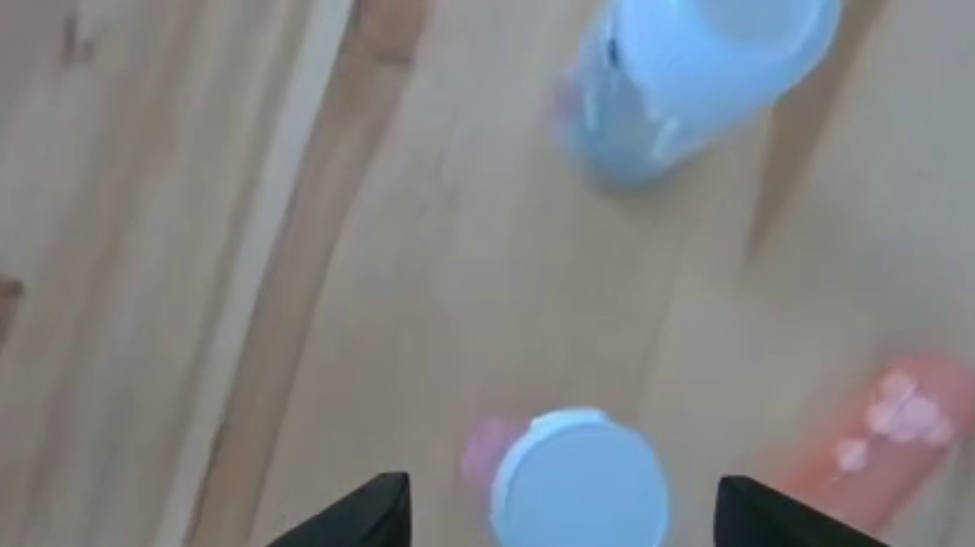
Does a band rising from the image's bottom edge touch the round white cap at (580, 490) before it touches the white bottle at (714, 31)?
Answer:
Yes
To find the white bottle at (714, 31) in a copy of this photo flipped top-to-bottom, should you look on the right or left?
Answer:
Right
